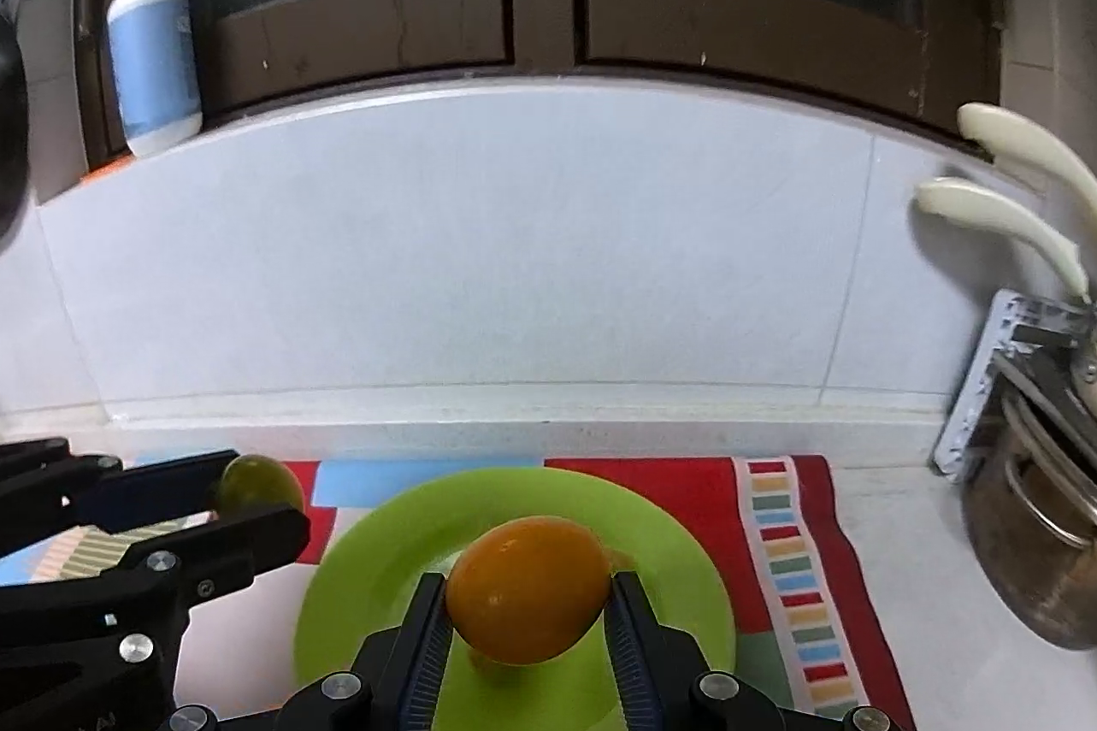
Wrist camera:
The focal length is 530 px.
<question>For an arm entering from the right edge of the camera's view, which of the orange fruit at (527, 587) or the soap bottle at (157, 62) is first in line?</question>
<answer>The orange fruit.</answer>
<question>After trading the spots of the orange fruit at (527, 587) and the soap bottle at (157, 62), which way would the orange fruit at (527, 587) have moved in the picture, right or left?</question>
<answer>Left.</answer>
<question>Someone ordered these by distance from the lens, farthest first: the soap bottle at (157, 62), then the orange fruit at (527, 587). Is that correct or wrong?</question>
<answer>Correct.</answer>
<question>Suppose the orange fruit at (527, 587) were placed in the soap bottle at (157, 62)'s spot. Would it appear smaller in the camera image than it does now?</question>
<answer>Yes.</answer>
